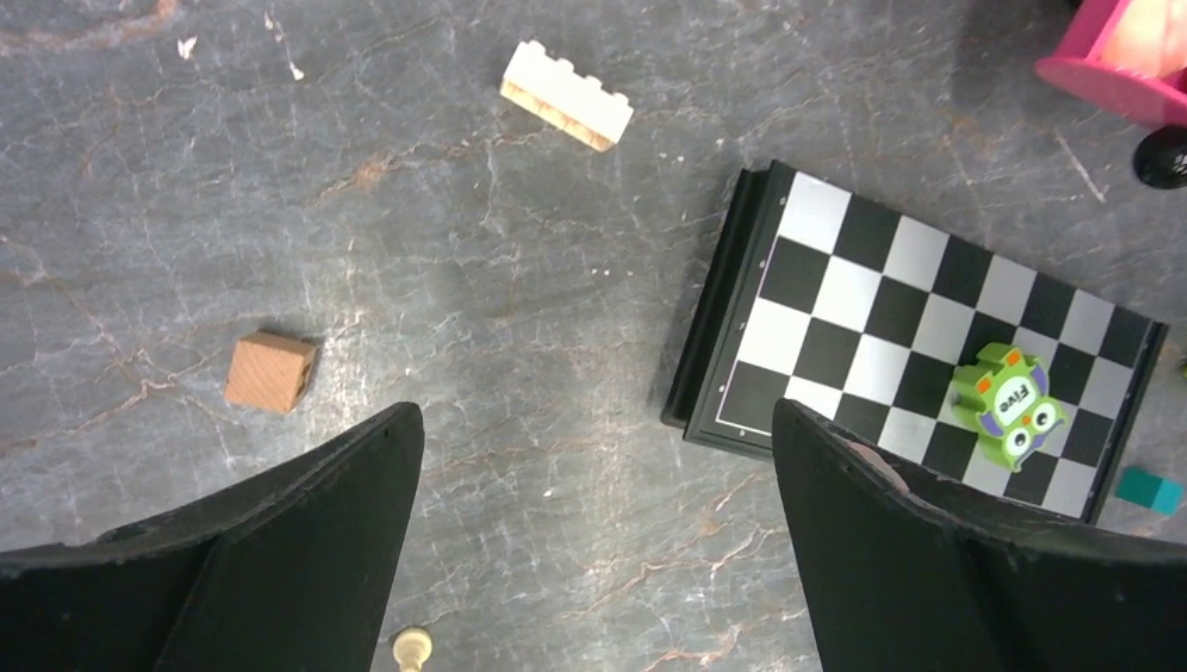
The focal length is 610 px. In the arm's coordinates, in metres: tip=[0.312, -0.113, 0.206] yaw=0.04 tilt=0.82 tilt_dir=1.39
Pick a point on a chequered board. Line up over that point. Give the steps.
Chequered board: pixel (871, 301)
Going straight down, the gripper lands at: (517, 339)
Gap right in the picture ≈ 0.198 m
Gap up in the picture ≈ 0.020 m
Picture right, in the arm's axes = (cos(yaw), sin(yaw)) = (cos(0.04), sin(0.04)) = (0.999, 0.040)
Picture up, in the arm's axes = (-sin(yaw), cos(yaw)) = (-0.040, 0.999)
Move = gap right * picture right + gap up * picture up = 0.198 * (0.999, 0.040) + 0.020 * (-0.040, 0.999) = (0.197, 0.028) m
New position = tip + move = (0.312, -0.113) + (0.197, 0.028) = (0.509, -0.085) m
Distance to move = sqrt(0.197^2 + 0.028^2) = 0.199 m
Lined up before the move (within 0.02 m)? 0.199 >= 0.02, so no
